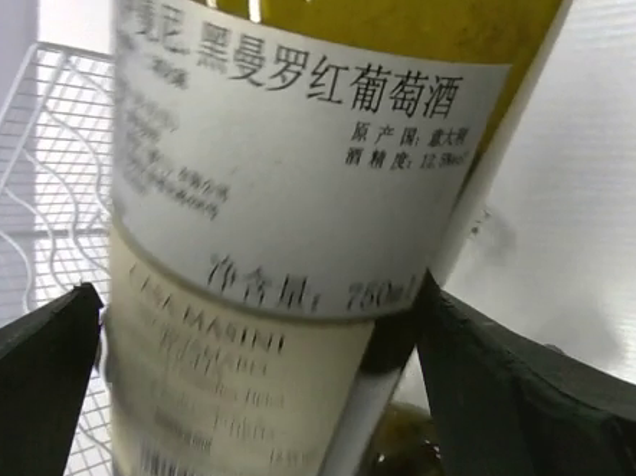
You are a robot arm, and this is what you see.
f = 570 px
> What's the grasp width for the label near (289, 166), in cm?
5.5 centimetres
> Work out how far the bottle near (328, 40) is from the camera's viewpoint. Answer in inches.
2.7 inches
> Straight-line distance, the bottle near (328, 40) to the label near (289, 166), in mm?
17 millimetres
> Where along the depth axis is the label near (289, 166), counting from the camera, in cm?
7.7 centimetres
